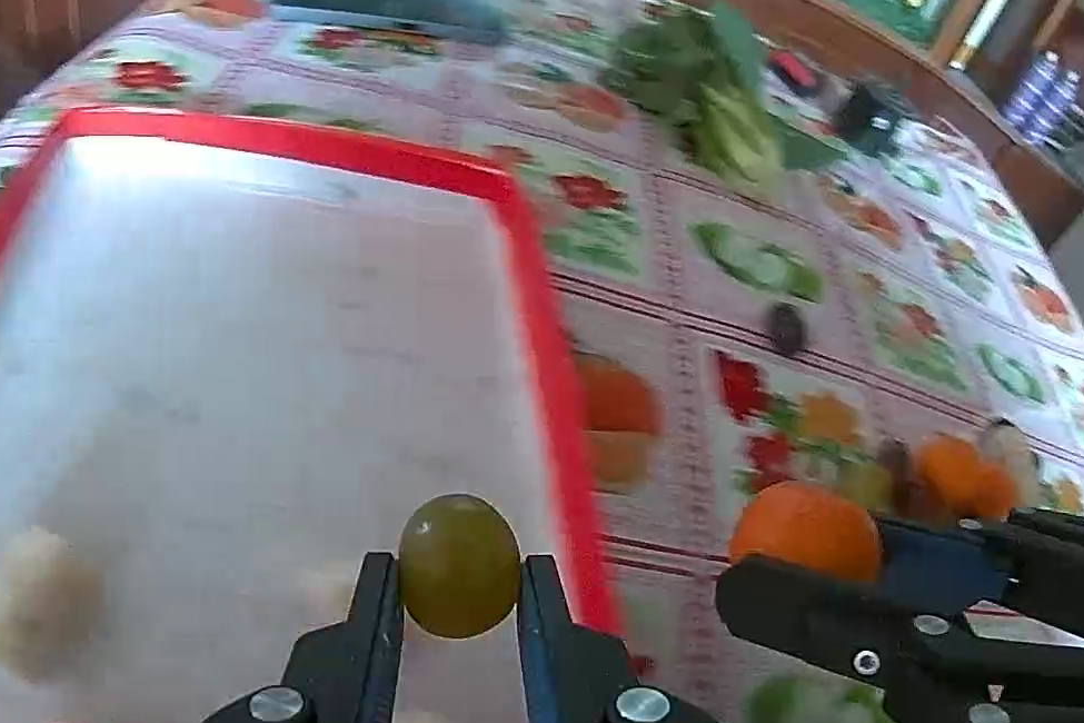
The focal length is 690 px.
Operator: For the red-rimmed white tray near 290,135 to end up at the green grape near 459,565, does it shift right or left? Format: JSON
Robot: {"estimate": "right"}
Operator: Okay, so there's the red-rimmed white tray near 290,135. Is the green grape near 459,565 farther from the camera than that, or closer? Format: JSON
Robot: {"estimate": "closer"}
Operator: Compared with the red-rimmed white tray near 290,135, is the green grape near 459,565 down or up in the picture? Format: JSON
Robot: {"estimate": "down"}
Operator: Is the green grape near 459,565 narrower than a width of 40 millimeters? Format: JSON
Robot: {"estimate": true}
